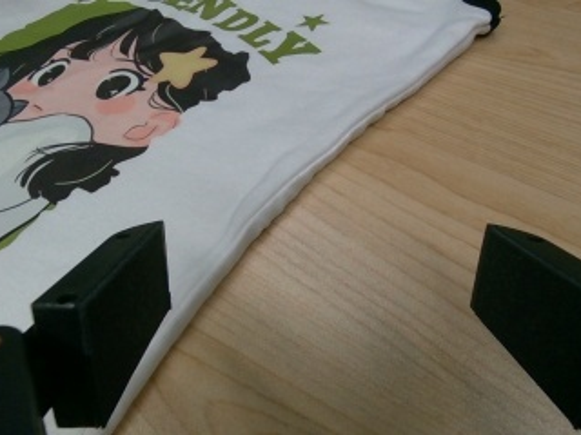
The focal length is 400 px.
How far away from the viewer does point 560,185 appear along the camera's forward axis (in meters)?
0.151

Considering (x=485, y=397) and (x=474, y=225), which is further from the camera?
(x=474, y=225)

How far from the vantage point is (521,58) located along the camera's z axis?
201 millimetres

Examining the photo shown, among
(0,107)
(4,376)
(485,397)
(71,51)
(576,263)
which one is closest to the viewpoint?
(4,376)

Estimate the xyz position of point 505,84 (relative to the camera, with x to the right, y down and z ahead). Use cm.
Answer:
(10.3, -6.4, 19.0)

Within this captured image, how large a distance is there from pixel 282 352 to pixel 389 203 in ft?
0.225

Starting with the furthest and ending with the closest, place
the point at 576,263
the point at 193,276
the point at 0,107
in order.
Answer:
the point at 0,107
the point at 193,276
the point at 576,263

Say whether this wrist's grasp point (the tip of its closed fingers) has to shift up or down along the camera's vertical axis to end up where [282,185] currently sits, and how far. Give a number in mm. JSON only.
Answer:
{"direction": "up", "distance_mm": 18}

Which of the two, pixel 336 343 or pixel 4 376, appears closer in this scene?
pixel 4 376

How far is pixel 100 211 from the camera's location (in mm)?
152

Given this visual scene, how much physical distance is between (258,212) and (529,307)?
8.9 centimetres

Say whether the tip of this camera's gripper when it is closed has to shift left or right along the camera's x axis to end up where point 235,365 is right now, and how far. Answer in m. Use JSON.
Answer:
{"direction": "left", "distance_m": 0.024}

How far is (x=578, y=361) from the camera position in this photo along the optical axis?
0.067 metres

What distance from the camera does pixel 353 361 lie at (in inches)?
4.56

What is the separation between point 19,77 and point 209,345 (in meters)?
0.195

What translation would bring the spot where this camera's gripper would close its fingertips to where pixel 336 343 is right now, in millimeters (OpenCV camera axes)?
(7, 32, 7)

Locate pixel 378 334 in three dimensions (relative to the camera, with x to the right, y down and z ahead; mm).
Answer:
(27, 36, 120)

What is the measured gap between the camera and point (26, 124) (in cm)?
18.9

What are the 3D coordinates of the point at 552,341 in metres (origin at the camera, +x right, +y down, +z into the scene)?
(0.048, 0.023, 0.073)

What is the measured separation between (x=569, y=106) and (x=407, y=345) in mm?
140

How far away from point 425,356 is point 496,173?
8.2 cm

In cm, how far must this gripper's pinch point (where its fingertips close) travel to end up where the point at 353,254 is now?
3.0

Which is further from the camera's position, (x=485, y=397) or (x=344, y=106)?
(x=344, y=106)

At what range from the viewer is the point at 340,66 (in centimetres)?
20.1

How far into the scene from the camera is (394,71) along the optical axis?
0.192 metres

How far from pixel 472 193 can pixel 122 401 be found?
138 mm

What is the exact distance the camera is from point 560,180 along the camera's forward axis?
15.2 cm
